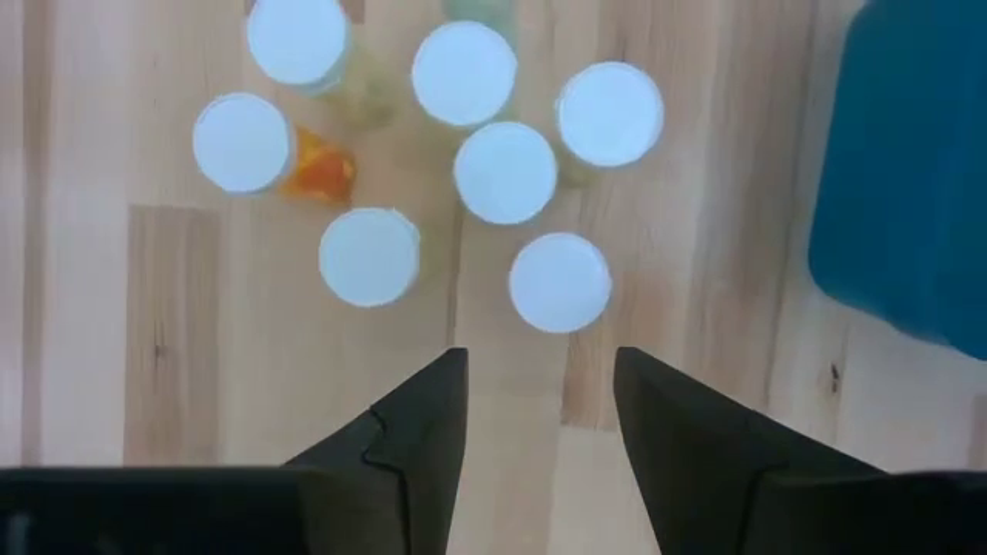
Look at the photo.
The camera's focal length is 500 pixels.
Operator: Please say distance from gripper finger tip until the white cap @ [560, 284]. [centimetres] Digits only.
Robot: 3
